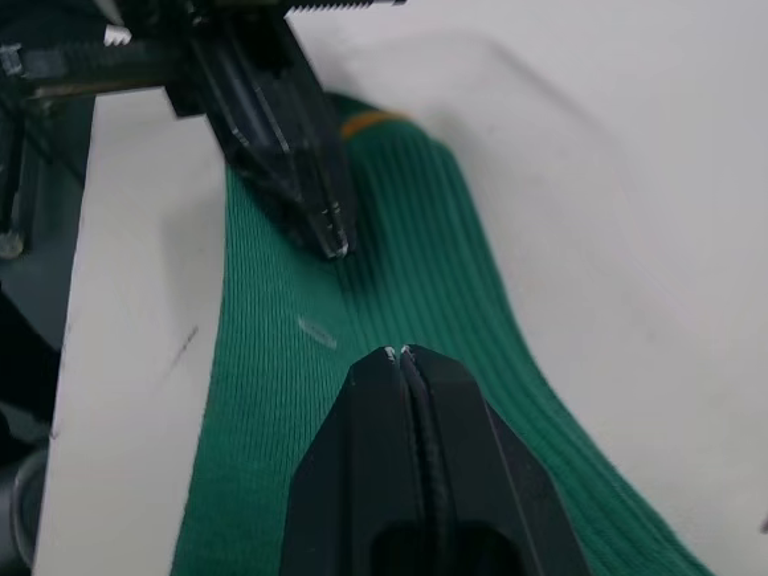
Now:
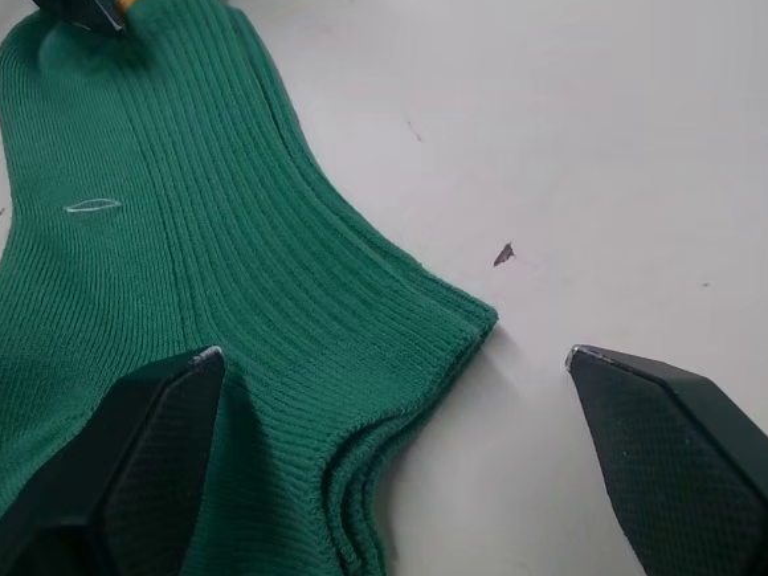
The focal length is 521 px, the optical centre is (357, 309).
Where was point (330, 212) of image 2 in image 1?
[579, 466]
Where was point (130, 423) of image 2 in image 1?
on the gripper
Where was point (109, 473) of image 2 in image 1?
on the gripper
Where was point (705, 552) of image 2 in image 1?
on the gripper
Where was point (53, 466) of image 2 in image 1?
on the gripper
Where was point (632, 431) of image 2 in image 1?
on the gripper
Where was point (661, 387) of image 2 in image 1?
on the gripper
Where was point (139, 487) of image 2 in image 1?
on the gripper
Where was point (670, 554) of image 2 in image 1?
on the gripper
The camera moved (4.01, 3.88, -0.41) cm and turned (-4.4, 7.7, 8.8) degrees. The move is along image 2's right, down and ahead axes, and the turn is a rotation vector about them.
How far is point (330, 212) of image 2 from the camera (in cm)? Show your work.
In image 1: (579, 466)
Lens distortion: small
With the camera's turn undone = (579, 466) rotated by (4.4, -7.7, -8.8) degrees = (514, 389)
Parallax in x = 514 - 330 = 184 px
Pixels from centre = 514 - 357 = 157 px
Depth = (focal length * move right - pixels from centre * move ahead) / parallax = (521 * 4.01 - 157 * (-0.41)) / 184 = (2089.21 - (-64.37)) / 184 = 2153.58 / 184 = 11.7 cm
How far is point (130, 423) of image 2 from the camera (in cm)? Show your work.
In image 1: it moves with the camera, so can't triangulate
Depth by eye ≈ 6.6 cm
